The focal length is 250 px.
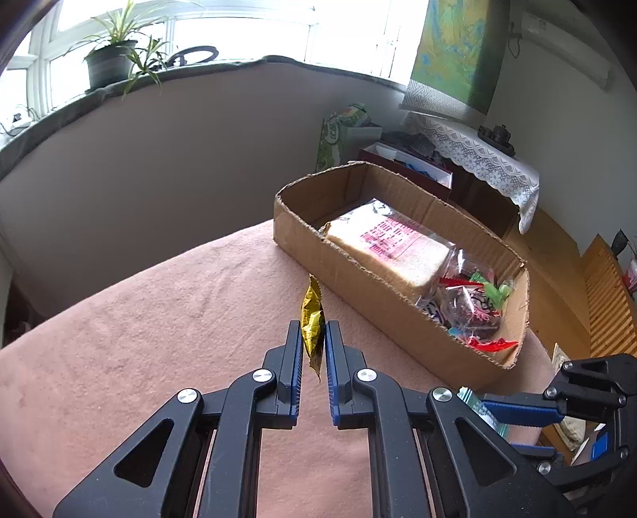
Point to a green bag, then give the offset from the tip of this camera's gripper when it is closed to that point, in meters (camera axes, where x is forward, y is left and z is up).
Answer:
(339, 135), offset (0.592, -0.084, 0.461)

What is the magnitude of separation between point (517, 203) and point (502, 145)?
37.2cm

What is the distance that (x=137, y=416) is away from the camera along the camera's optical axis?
12.4cm

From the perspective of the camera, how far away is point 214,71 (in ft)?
1.372

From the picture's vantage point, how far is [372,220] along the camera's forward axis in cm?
22.9

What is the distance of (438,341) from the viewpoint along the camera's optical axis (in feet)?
0.507

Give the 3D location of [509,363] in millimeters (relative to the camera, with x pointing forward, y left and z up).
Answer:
(127, -145, -73)

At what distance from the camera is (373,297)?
0.184 metres

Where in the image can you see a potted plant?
[112, 63]

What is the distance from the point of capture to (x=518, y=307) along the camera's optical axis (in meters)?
0.179

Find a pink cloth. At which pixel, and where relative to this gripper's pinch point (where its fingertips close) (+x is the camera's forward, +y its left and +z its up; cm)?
(159, 318), offset (5.6, 13.9, -1.4)

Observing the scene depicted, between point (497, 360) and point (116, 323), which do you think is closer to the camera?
point (497, 360)

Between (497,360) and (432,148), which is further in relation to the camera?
(432,148)

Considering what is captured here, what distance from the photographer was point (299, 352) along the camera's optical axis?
3.64 inches

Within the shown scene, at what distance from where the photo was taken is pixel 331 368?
0.272ft

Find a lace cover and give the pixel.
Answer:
(477, 155)

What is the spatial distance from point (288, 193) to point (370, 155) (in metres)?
0.545

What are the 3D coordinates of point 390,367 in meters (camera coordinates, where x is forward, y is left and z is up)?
(0.186, -0.065, -0.087)

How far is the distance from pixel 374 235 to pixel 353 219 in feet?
0.093

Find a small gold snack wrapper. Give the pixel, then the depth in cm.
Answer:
(311,314), 11.2 cm

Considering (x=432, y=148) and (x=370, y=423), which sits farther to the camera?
(x=432, y=148)

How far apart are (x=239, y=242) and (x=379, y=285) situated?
0.540 ft

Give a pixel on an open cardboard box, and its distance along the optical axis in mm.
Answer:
(307,242), 213 mm
